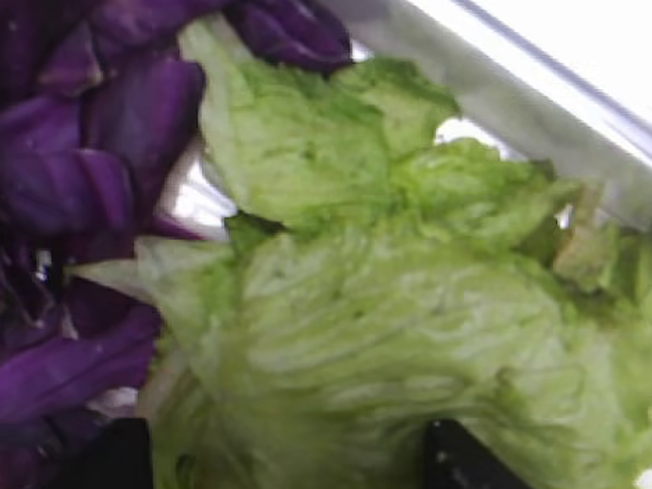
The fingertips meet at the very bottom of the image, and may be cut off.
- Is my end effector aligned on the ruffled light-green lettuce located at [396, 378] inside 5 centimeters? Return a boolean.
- true
